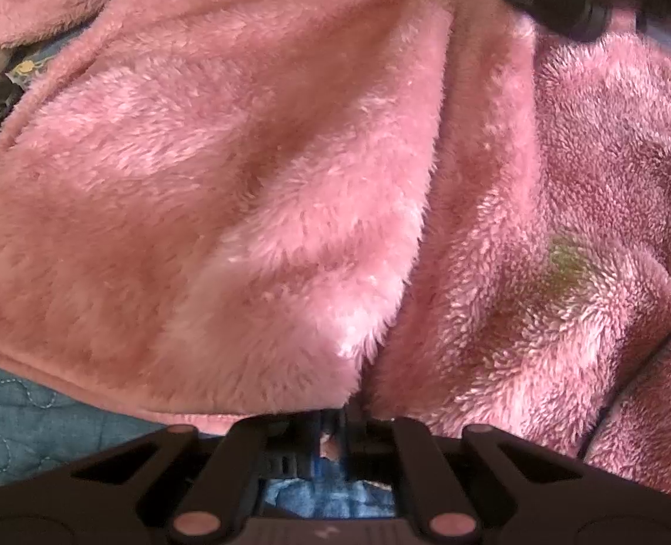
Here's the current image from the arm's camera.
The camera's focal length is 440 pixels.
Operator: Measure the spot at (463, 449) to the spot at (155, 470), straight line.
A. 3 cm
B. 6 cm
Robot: B
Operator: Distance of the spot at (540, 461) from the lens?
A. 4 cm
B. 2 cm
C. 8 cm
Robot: C
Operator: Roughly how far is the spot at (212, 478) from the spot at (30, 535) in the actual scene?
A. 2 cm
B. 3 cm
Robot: B
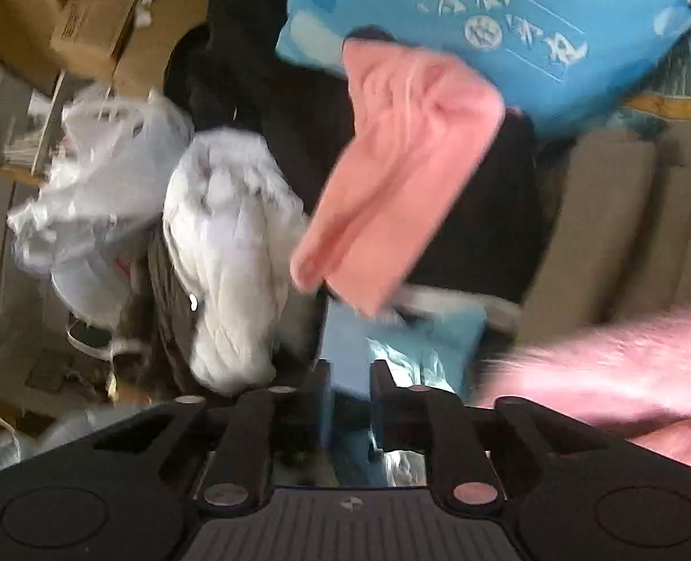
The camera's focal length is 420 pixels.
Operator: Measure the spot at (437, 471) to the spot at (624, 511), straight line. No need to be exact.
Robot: 3 cm
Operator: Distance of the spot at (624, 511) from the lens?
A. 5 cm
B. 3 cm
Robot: A
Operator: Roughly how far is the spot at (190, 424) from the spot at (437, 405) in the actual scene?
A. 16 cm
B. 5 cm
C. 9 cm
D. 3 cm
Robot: B
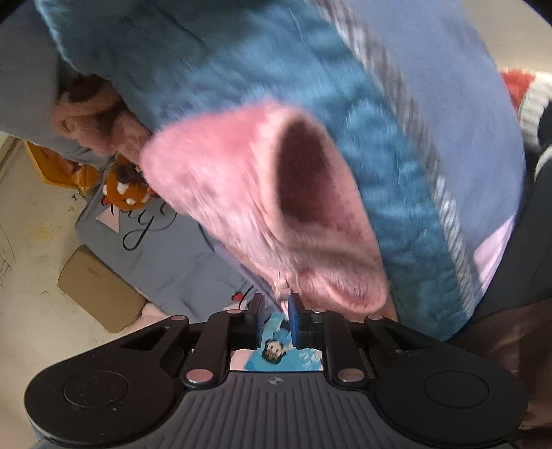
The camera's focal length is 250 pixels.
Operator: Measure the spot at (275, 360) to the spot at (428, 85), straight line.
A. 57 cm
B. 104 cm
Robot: B
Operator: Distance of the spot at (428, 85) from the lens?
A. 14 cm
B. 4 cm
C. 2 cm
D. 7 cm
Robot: D
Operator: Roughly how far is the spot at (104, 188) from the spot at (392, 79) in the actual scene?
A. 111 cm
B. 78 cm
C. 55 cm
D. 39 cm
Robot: B
